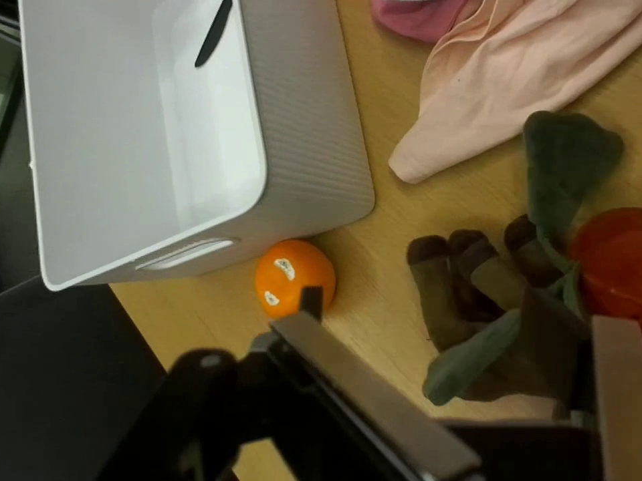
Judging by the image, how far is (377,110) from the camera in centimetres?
44.8

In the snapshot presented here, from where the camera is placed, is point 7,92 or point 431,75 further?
point 7,92

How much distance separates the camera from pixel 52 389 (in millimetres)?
782

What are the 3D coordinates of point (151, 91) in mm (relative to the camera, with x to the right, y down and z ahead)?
(-208, -184, 611)

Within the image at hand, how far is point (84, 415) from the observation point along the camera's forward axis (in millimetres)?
757

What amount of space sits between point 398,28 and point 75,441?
73.0 centimetres

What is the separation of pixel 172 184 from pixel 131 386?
0.351 metres

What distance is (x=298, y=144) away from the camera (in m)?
0.338

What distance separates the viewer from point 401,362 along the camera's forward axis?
43.4cm

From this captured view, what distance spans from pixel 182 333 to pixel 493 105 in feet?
1.531

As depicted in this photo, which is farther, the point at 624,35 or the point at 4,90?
the point at 4,90

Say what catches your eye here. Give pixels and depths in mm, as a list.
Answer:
- orange (289, 277): 427 mm

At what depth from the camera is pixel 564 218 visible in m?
0.337

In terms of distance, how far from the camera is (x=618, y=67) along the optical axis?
1.102ft

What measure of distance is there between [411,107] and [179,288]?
0.384 m

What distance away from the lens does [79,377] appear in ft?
2.562

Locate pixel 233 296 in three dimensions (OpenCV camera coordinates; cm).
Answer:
(-10.2, 6.6, 57.8)

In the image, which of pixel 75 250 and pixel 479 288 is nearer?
pixel 479 288
